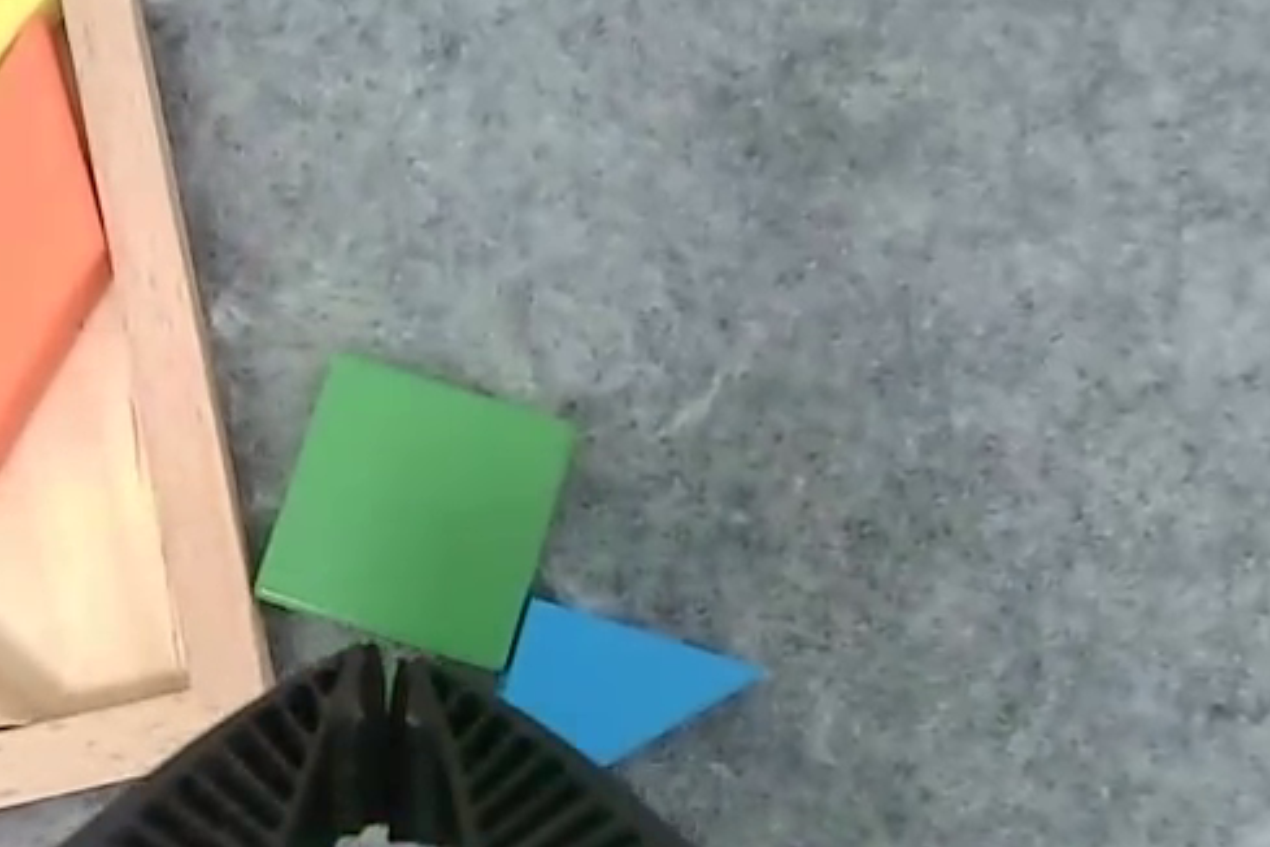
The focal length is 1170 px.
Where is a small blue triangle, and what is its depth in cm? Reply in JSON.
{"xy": [611, 687], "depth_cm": 15.9}
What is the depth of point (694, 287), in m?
0.176
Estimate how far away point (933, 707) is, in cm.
17.0
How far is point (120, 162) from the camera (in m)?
0.164
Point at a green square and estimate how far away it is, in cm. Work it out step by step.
Pixel: (427, 484)
Edge pixels: (293, 471), (541, 550)
Span in the image = sqrt((541 - 293)^2 + (550 - 471)^2) = 260 px
True span: about 3.6 cm
Depth = focal length * true span / span in the image = 1170 * 3.6 / 260 = 16.2 cm
